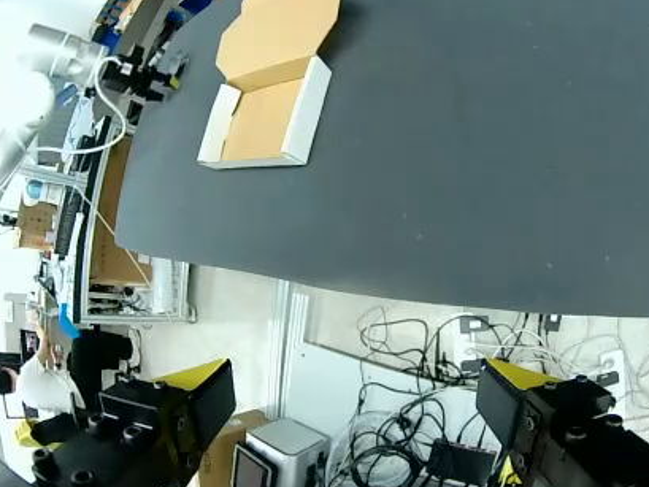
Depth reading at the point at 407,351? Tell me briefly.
It's about 101.5 centimetres away.
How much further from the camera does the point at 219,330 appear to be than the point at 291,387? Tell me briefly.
Roughly 41.4 centimetres farther from the camera.
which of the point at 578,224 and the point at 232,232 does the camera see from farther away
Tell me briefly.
The point at 232,232 lies farther out.
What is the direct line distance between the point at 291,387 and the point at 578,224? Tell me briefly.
It's about 118.6 centimetres.
